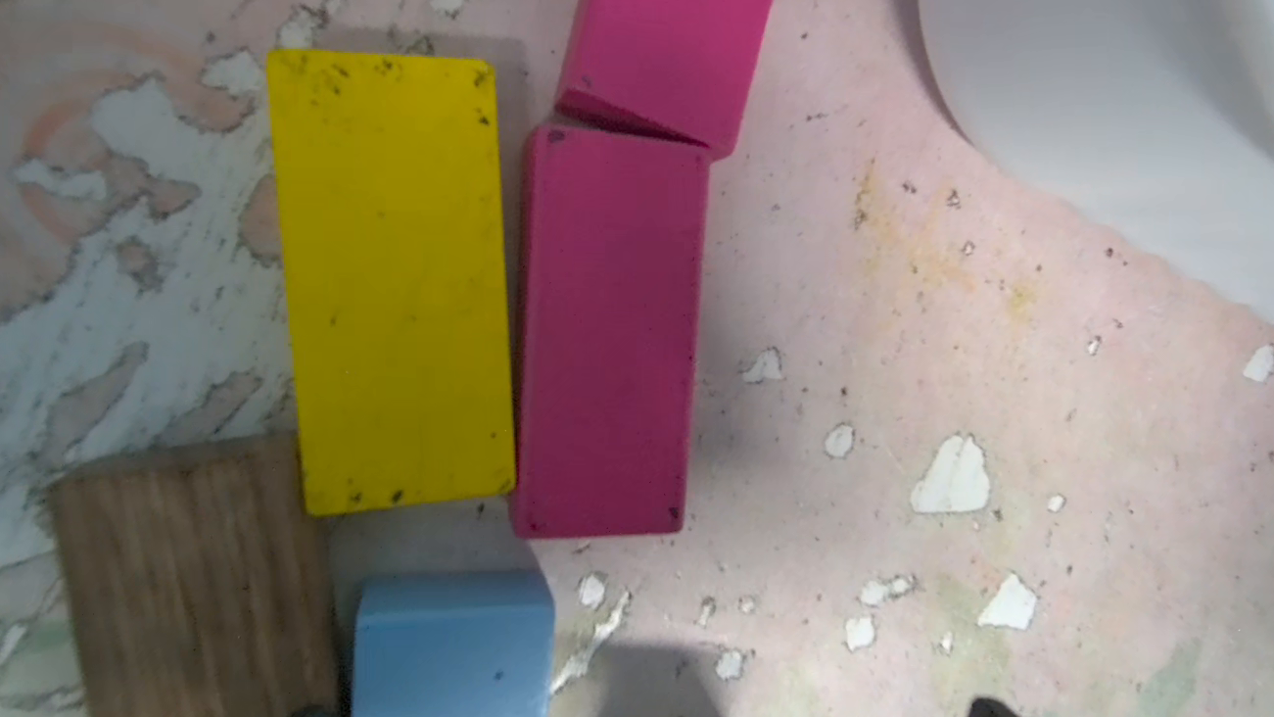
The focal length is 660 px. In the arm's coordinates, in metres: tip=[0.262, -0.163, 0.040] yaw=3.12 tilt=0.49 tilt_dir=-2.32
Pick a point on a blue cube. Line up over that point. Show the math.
Blue cube: at (448, 709)
Going straight down, the gripper lands at: (593, 607)
Offset right in the picture ≈ -0.027 m
Offset up in the picture ≈ -0.003 m
Picture right, in the arm's axes = (cos(yaw), sin(yaw)) = (cos(3.12), sin(3.12)) = (-1.000, 0.022)
Picture up, in the arm's axes = (-sin(yaw), cos(yaw)) = (-0.022, -1.000)
Move = offset right × picture right + offset up × picture up = -0.027 × (-1.000, 0.022) + (-0.003) × (-0.022, -1.000) = (0.027, 0.002) m
Goal = tip + move = (0.262, -0.163) + (0.027, 0.002) = (0.289, -0.161) m
Length of the move = √(0.027² + 0.002²) = 0.027 m
Lined up before moving (within 0.02 m)? 0.027 ≥ 0.02, so no
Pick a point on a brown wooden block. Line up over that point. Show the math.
Brown wooden block: at (194, 562)
Going straight down, the gripper lands at: (593, 607)
Offset right in the picture ≈ -0.060 m
Offset up in the picture ≈ 0.023 m
Picture right, in the arm's axes = (cos(yaw), sin(yaw)) = (cos(3.12), sin(3.12)) = (-1.000, 0.022)
Picture up, in the arm's axes = (-sin(yaw), cos(yaw)) = (-0.022, -1.000)
Move = offset right × picture right + offset up × picture up = -0.060 × (-1.000, 0.022) + 0.023 × (-0.022, -1.000) = (0.059, -0.024) m
Goal = tip + move = (0.262, -0.163) + (0.059, -0.024) = (0.321, -0.187) m
Length of the move = √(0.059² + (-0.024)²) = 0.064 m
Lined up before moving (within 0.02 m)? 0.064 ≥ 0.02, so no
